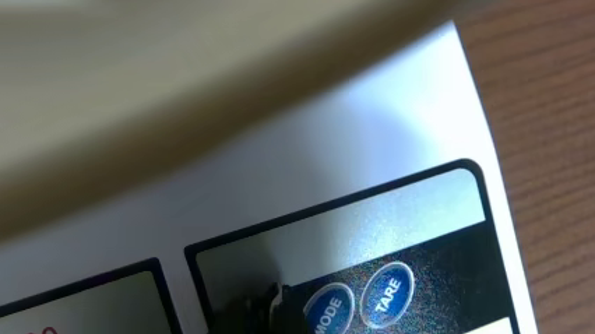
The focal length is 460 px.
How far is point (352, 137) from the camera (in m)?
0.098
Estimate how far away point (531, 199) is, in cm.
12.6
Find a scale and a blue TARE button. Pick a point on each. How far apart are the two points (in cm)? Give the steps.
Scale: pixel (345, 206), depth: about 9.8 cm
Blue TARE button: pixel (388, 291), depth: about 10.0 cm
Gap in the image plane: about 2.2 cm
Depth gap = 10.0 - 9.8 = 0.2 cm
Straight-line distance = sqrt(gap in the image plane^2 + depth gap^2) = sqrt(2.2^2 + 0.2^2) = 2.2 cm
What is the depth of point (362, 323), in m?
0.100
